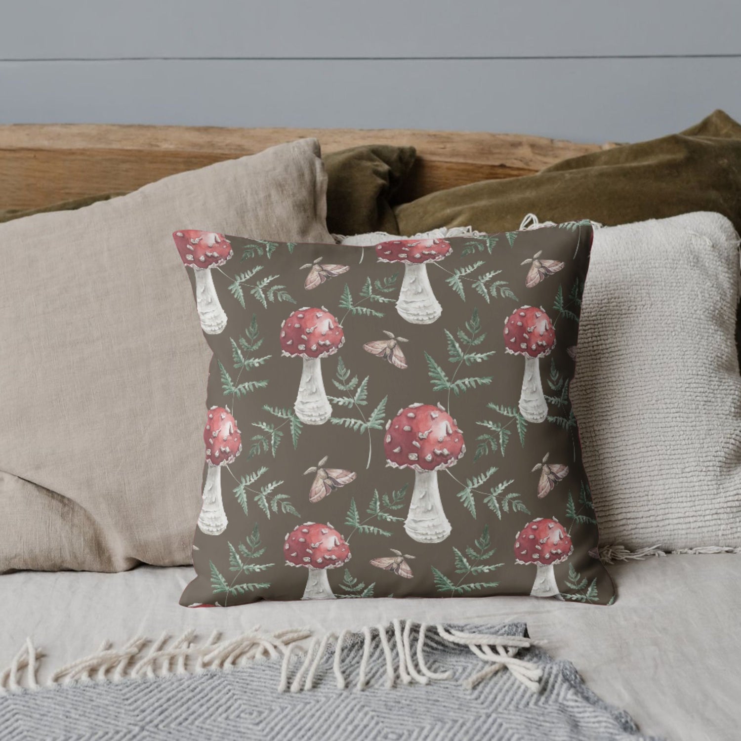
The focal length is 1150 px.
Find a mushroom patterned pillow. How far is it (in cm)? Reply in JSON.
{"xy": [393, 418], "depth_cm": 122.8}
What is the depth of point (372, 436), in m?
1.228
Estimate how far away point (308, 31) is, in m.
1.810
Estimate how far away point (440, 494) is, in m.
1.225
